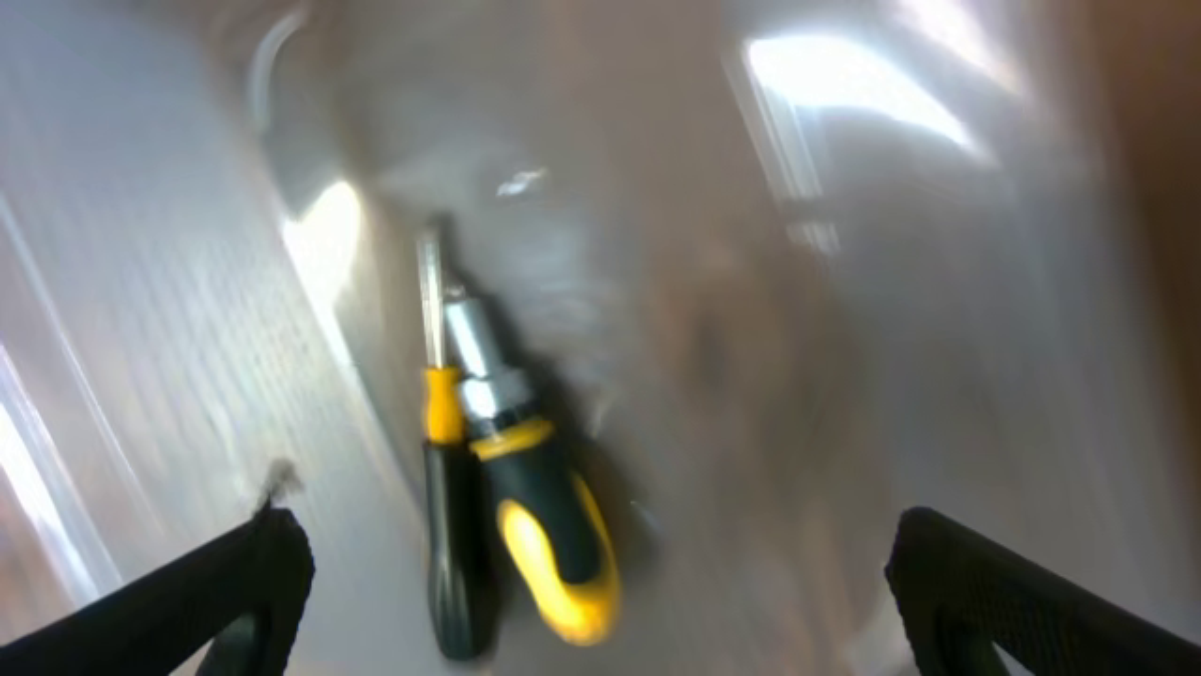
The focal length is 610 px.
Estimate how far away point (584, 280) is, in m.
0.204
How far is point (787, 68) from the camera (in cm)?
19.1
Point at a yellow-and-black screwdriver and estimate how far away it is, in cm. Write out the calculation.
Position in the image: (548, 515)
Edges: (449, 331), (607, 632)
Size in the image = sqrt((607 - 449)^2 + (632 - 331)^2) = 340 px
Actual size: about 11.4 cm
Depth = focal length * actual size / size in the image = 610 * 11.4 / 340 = 20.5 cm
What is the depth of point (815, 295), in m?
0.200
